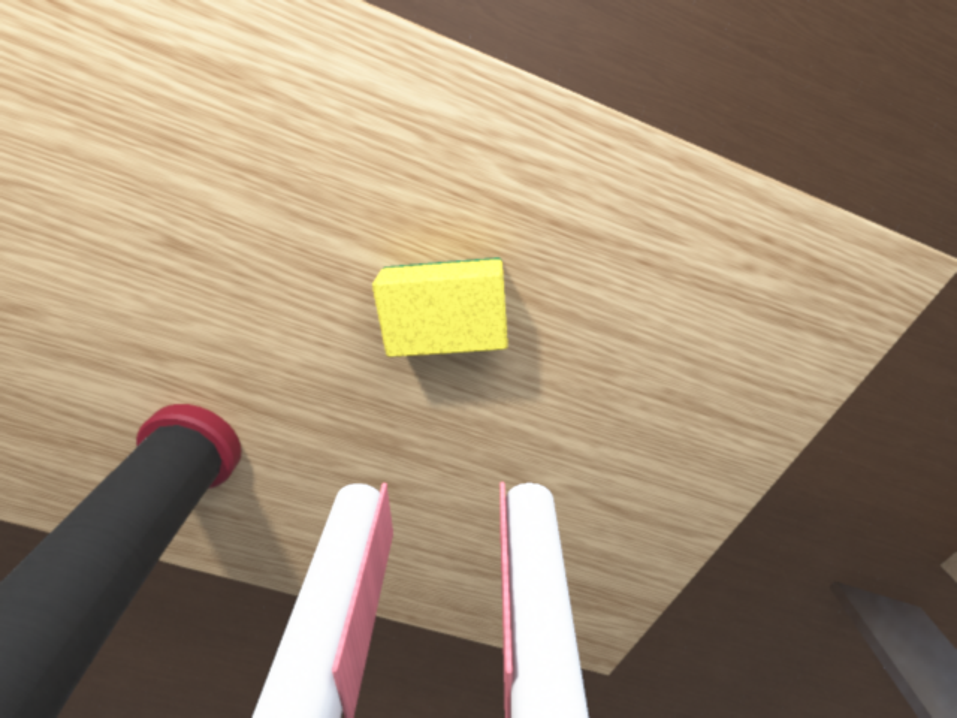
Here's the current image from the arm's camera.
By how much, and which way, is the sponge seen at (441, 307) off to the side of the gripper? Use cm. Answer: Looks like 2.5 centimeters to the left.
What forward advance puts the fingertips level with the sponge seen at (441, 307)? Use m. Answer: 0.261 meters more.
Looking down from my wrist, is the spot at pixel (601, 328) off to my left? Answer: No.
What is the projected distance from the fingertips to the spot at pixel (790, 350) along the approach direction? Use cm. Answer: Estimated 29.9 centimeters.
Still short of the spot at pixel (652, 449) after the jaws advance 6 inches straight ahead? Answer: Yes.
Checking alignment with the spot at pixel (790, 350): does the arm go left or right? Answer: Right, that's it.
